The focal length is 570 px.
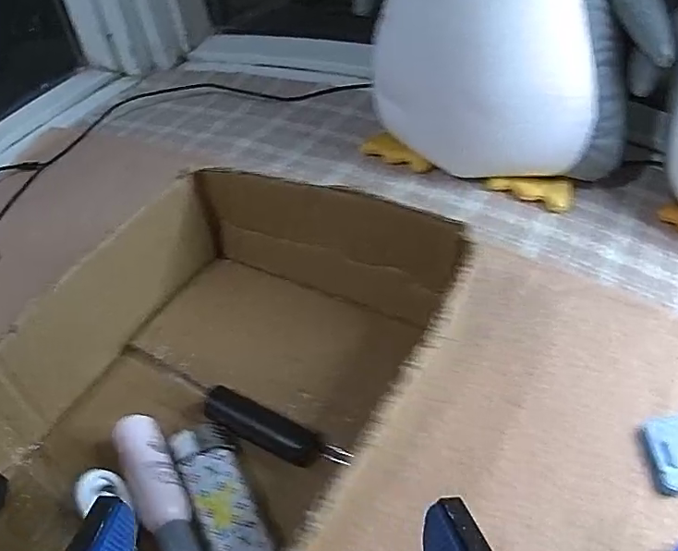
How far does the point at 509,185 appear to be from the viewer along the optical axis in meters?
0.358

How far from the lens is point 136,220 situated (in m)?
0.276

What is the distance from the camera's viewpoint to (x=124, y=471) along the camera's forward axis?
0.216 meters

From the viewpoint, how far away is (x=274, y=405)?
0.248 m

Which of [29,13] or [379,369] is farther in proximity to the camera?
[29,13]

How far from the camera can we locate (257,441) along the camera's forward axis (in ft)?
0.743

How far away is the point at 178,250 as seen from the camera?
0.305 m

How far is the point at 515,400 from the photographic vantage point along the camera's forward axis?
244mm

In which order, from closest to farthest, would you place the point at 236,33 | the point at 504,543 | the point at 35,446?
the point at 504,543, the point at 35,446, the point at 236,33

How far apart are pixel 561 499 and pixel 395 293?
0.123m

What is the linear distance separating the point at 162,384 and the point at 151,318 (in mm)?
46

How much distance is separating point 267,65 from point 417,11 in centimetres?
27.2

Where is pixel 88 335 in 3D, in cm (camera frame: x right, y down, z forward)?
(-12.5, 2.8, 26.5)

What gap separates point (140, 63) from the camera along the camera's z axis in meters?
0.602

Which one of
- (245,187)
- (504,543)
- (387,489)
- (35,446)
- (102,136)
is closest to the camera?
(504,543)

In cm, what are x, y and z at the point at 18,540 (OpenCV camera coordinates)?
(-14.3, 11.5, 20.5)

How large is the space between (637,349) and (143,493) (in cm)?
24.0

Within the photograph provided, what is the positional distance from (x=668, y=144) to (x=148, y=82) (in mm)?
517

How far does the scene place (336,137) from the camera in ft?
1.443

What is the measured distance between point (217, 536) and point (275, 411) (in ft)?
0.192

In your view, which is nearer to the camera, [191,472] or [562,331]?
[191,472]

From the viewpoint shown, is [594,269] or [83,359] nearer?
[83,359]

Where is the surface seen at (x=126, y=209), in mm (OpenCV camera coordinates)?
(-155, -52, 399)
